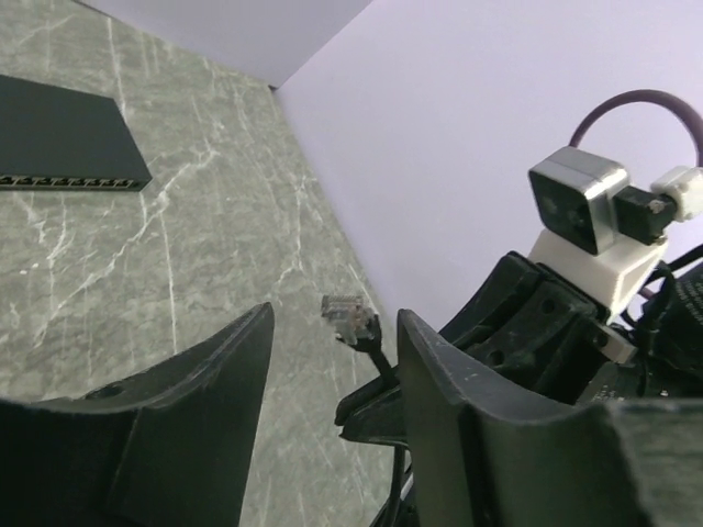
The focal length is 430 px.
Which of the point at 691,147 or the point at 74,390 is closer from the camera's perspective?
the point at 74,390

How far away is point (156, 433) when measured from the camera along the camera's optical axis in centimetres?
6.3

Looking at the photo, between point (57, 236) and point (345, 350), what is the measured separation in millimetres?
380

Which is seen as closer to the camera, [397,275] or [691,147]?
[691,147]

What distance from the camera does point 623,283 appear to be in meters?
0.193

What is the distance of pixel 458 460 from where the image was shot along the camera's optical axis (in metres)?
0.061

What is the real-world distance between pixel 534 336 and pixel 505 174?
56.4cm

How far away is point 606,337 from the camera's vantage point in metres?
0.188

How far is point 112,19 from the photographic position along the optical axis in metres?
0.552

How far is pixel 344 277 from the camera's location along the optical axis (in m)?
0.714

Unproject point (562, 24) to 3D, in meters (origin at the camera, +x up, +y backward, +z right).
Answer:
(0.362, -0.636, 0.318)

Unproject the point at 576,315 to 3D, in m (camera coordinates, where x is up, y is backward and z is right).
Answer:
(-0.022, -0.188, 0.099)

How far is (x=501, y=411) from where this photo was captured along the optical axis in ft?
0.210

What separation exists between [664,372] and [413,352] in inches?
8.40

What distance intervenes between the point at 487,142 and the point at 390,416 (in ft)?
2.001

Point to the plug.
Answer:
(348, 320)

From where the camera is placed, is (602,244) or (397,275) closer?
(602,244)

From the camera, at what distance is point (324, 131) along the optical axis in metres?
0.838
